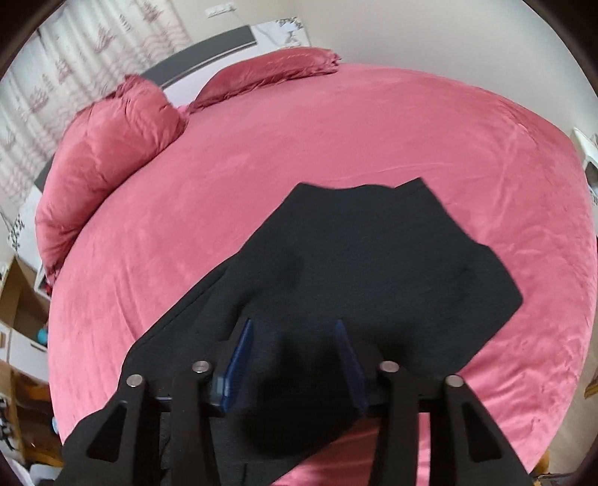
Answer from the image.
the spot at pixel (x=195, y=171) observed depth (centimeters) = 48.3
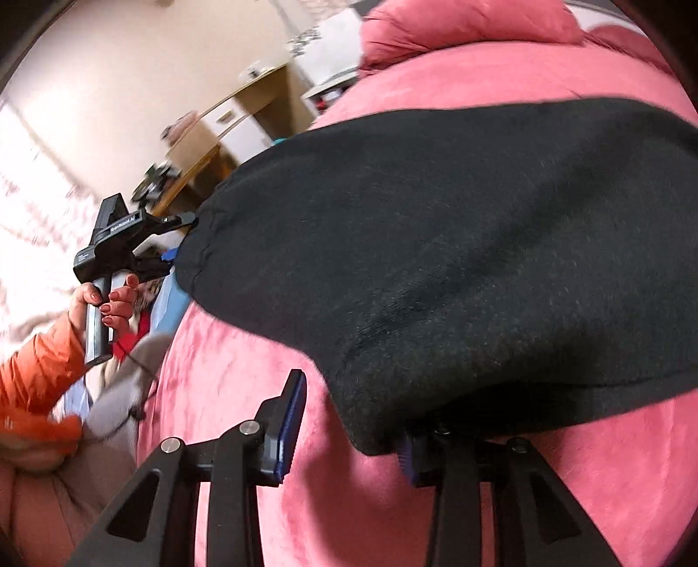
the spot at pixel (x=282, y=100) observed depth (centimeters) = 164.9
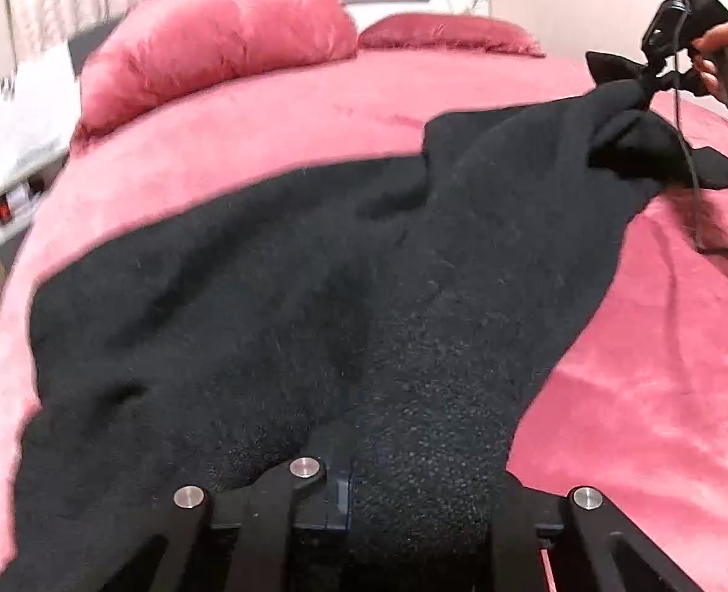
the spot at pixel (x=247, y=91) observed depth (centimeters) = 76.9
